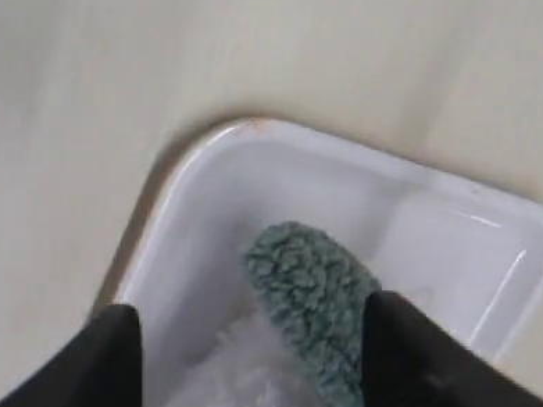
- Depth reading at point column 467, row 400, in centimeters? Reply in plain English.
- Looks like 8.2 cm.
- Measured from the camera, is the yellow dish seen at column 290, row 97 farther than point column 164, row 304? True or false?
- I can't spot any yellow dish.
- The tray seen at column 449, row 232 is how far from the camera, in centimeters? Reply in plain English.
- It's roughly 28.8 cm from the lens.
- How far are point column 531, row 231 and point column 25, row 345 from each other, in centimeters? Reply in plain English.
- They're about 21.6 cm apart.
